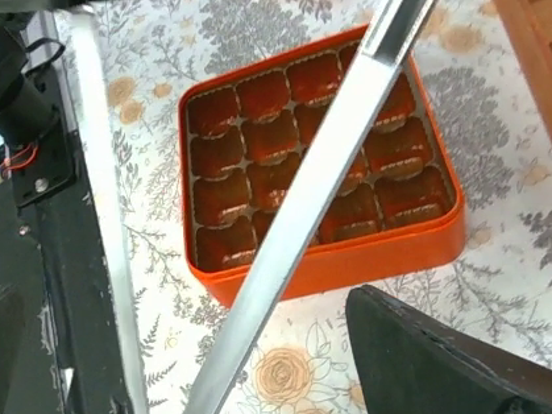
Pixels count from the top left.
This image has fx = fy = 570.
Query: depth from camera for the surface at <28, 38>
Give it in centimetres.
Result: 70.1 centimetres
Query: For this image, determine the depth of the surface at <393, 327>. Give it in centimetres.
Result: 12.3 centimetres
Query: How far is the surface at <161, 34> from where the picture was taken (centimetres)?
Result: 62.3 centimetres
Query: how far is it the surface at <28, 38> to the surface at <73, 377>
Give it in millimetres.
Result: 470 millimetres
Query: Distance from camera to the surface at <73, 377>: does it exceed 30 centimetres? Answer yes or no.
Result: Yes
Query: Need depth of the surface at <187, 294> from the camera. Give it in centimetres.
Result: 44.6 centimetres
